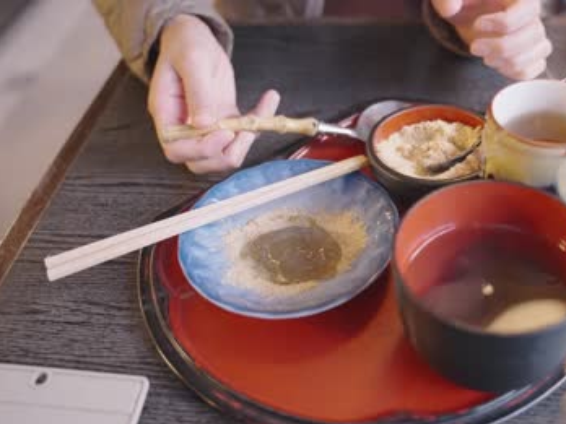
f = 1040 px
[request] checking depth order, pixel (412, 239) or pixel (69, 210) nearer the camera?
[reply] Pixel (412, 239)
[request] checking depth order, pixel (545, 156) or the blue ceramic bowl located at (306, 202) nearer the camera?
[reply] Pixel (545, 156)
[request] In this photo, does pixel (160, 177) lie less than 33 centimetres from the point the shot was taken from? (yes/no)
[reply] No
